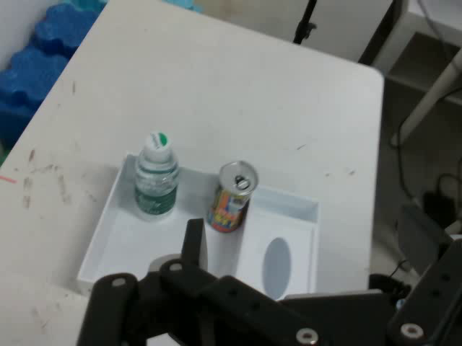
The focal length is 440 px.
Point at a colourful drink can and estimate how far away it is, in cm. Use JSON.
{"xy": [231, 198], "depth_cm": 58.7}
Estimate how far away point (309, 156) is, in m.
0.795
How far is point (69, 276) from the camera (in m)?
0.613
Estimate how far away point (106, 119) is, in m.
0.755
